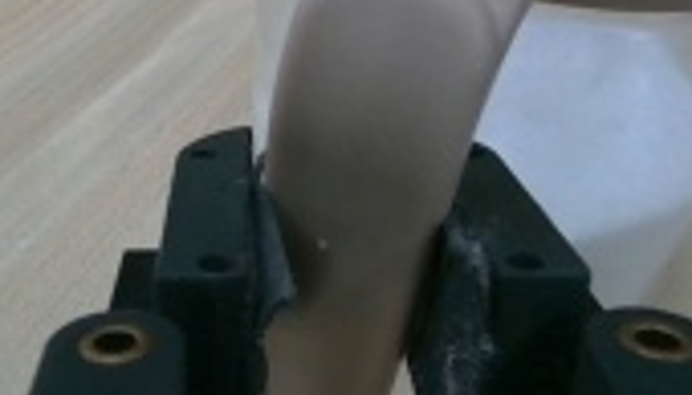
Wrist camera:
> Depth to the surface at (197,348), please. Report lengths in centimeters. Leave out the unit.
7.3
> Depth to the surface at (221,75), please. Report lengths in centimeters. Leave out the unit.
19.2
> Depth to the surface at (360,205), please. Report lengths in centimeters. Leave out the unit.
7.0
